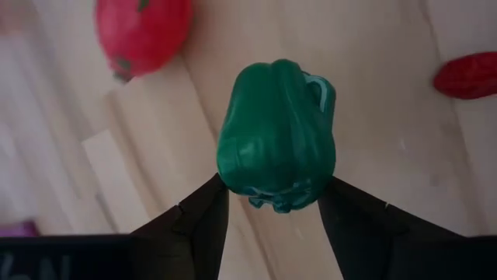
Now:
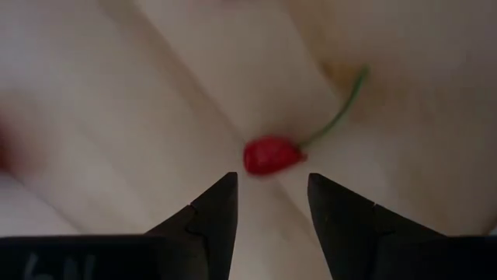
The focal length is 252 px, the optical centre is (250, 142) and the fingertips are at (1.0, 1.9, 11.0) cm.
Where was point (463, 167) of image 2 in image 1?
out of view
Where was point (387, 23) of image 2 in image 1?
out of view
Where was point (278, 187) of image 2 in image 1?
[453, 117]
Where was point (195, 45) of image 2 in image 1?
out of view
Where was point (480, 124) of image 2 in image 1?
out of view
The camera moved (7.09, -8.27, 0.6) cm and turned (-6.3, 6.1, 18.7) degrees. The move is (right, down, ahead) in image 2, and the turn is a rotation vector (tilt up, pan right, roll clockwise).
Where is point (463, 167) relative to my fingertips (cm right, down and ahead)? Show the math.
Same point in image 1: out of view, so can't triangulate
Depth by eye ≈ 11.8 cm
Right of the camera = (x − centre x) × depth / focal length = (463 − 250) × 11.8 / 252 = 10.0 cm
Down from the camera = (y − centre y) × depth / focal length = (167 − 142) × 11.8 / 252 = 1.2 cm
From the fingertips = (right, down, depth) − fingertips = (10.0, 1.2, 11.8) − (1.0, 1.9, 11.0) = (9.0, -0.7, 0.8) cm
Between the fingers? no
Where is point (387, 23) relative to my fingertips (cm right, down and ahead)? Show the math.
Same point in image 1: out of view, so can't triangulate
Depth by eye ≈ 9.7 cm
Right of the camera = (x − centre x) × depth / focal length = (387 − 250) × 9.7 / 252 = 5.3 cm
Down from the camera = (y − centre y) × depth / focal length = (23 − 142) × 9.7 / 252 = -4.6 cm
From the fingertips = (right, down, depth) − fingertips = (5.3, -4.6, 9.7) − (1.0, 1.9, 11.0) = (4.3, -6.5, -1.3) cm
Between the fingers? no
